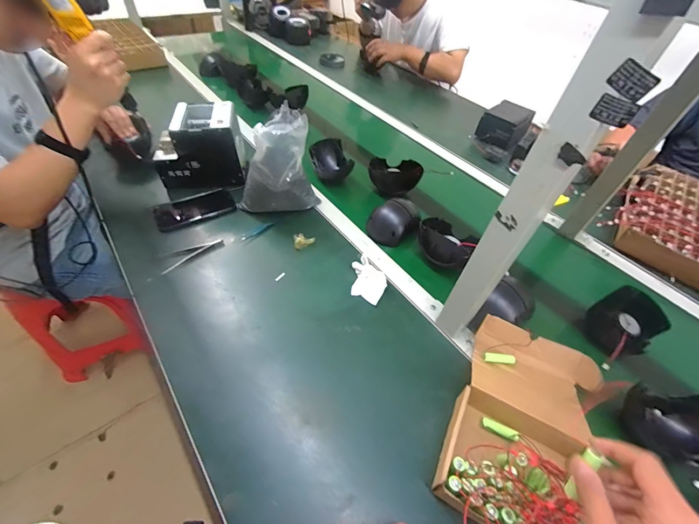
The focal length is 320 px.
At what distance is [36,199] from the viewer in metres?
0.611

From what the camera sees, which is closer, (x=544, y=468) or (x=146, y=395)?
(x=544, y=468)

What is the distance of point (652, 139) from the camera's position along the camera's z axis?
0.562 meters

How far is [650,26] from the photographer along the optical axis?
21.5 cm

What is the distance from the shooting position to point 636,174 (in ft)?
2.919

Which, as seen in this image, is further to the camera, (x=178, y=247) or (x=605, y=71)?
(x=178, y=247)

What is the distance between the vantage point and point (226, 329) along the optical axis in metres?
0.517

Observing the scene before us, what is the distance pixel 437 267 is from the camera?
64.3 centimetres

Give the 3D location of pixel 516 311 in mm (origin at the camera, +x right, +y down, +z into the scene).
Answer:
(287, 86, 543)

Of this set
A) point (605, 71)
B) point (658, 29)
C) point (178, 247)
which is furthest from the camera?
point (178, 247)

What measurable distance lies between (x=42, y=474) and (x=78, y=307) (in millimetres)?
627

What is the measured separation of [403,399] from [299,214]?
1.456 feet

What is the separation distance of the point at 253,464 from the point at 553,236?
790mm

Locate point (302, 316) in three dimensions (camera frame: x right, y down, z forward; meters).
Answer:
(-0.082, 0.094, 0.548)

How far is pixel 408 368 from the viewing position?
49.3 cm

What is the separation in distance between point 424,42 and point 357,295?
1.223 meters

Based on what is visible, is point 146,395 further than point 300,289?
Yes

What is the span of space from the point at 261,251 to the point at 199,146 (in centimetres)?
27.3

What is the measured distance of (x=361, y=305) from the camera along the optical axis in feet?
1.861

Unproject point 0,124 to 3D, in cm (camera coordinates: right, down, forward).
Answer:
(-72.9, -28.7, 65.9)

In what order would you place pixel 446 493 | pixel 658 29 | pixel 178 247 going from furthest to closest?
pixel 178 247, pixel 446 493, pixel 658 29

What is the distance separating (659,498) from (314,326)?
0.424 m

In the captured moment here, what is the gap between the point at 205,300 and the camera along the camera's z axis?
55.0cm
